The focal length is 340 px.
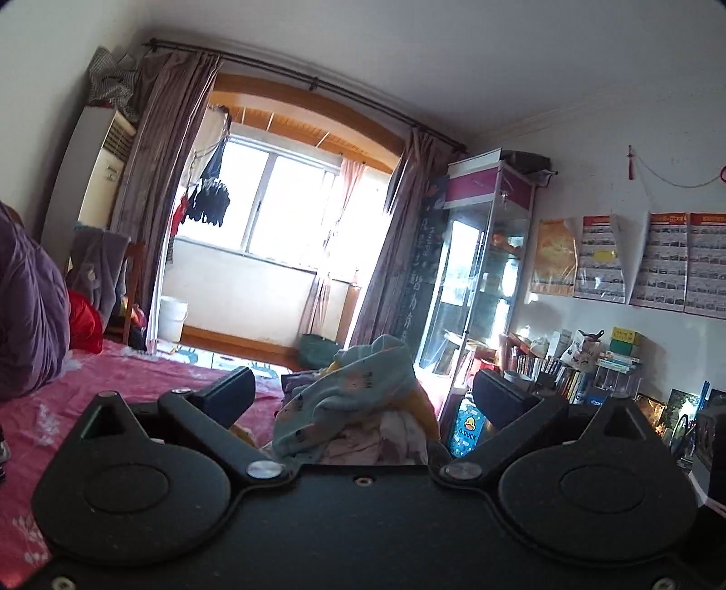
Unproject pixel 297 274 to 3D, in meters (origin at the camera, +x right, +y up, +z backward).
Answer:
(-0.744, 0.209, -3.724)

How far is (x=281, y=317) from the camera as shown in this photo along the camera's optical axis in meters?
3.681

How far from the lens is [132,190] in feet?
6.051

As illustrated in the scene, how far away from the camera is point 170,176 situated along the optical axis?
193.5 cm

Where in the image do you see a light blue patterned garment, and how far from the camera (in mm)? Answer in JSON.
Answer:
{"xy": [354, 376], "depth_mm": 798}

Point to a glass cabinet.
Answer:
[481,272]

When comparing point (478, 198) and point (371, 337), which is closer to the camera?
point (478, 198)

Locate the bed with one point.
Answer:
(31, 409)

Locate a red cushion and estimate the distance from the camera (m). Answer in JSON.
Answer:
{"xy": [84, 317], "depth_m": 0.908}

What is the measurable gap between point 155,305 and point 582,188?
284.7 centimetres

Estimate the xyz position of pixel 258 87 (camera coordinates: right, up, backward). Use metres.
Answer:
(-0.795, 1.543, -2.118)

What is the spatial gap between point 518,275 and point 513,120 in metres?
1.252

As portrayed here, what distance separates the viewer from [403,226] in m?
2.532

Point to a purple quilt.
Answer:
[31, 312]

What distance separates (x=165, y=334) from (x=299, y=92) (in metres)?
2.448

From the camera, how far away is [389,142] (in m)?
2.557

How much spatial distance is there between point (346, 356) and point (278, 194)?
3.142 metres

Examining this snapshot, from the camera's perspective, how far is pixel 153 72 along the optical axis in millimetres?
1717

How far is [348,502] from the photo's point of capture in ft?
0.171

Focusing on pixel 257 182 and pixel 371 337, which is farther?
pixel 257 182

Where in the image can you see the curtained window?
[290, 208]

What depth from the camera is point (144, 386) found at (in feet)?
2.868

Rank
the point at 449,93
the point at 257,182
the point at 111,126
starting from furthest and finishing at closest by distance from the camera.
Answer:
the point at 257,182
the point at 449,93
the point at 111,126
